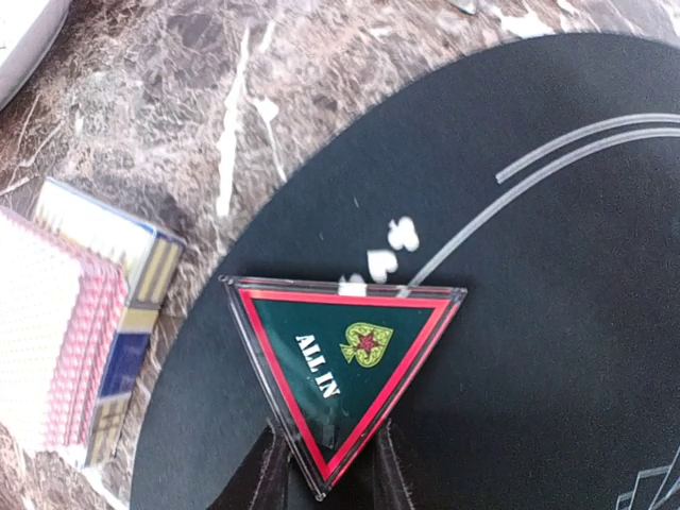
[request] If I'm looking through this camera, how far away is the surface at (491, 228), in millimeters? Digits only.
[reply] 102
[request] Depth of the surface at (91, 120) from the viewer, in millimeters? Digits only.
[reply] 137
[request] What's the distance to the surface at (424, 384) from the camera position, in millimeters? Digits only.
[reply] 97
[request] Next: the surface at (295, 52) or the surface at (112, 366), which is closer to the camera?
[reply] surface at (112, 366)
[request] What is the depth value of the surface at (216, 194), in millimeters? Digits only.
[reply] 119
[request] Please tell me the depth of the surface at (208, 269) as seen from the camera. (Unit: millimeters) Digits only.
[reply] 114
